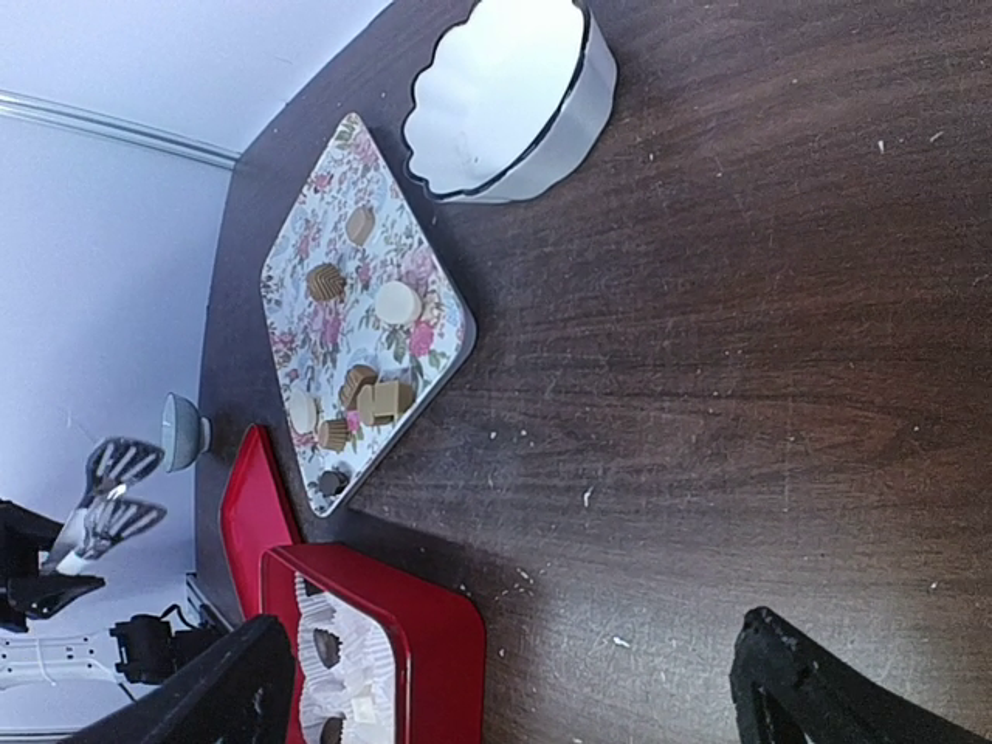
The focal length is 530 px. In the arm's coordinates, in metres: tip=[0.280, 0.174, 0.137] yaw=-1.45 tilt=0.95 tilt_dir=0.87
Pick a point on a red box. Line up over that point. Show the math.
Red box: pixel (436, 631)
Going straight down, the gripper lands at: (738, 558)
Error right in the image ≈ -0.142 m
Error up in the image ≈ -0.042 m
Image right, in the arm's axes = (cos(yaw), sin(yaw)) = (cos(-1.45), sin(-1.45)) = (0.121, -0.993)
Image up, in the arm's axes = (-sin(yaw), cos(yaw)) = (0.993, 0.121)
Move = error right × image right + error up × image up = -0.142 × (0.121, -0.993) + (-0.042) × (0.993, 0.121) = (-0.059, 0.136) m
New position = tip + move = (0.280, 0.174) + (-0.059, 0.136) = (0.221, 0.310) m
Length of the move = √((-0.059)² + 0.136²) = 0.148 m
Already lined up (within 0.02 m)? 0.148 ≥ 0.02, so no
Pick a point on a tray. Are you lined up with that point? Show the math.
Tray: pixel (318, 340)
Going straight down, the gripper lands at: (738, 558)
Error right in the image ≈ -0.327 m
Error up in the image ≈ 0.155 m
Image right, in the arm's axes = (cos(yaw), sin(yaw)) = (cos(-1.45), sin(-1.45)) = (0.121, -0.993)
Image up, in the arm's axes = (-sin(yaw), cos(yaw)) = (0.993, 0.121)
Move = error right × image right + error up × image up = -0.327 × (0.121, -0.993) + 0.155 × (0.993, 0.121) = (0.114, 0.343) m
New position = tip + move = (0.280, 0.174) + (0.114, 0.343) = (0.394, 0.517) m
Length of the move = √(0.114² + 0.343²) = 0.361 m
Lined up (within 0.02 m)? 0.361 ≥ 0.02, so no
